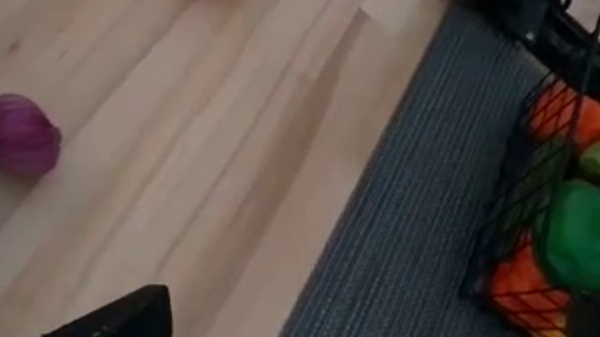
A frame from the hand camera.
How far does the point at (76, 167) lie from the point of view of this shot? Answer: 0.381 m
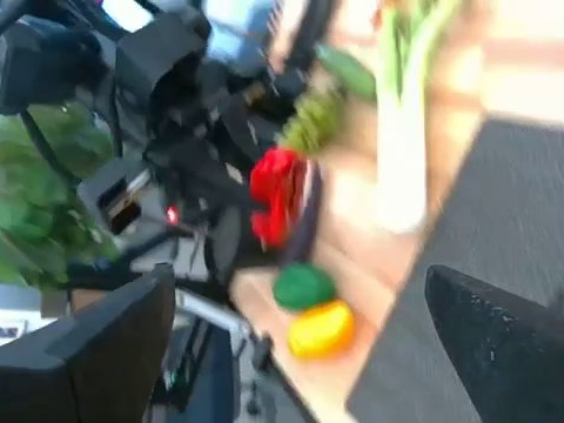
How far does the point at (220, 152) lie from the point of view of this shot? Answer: 0.305 m
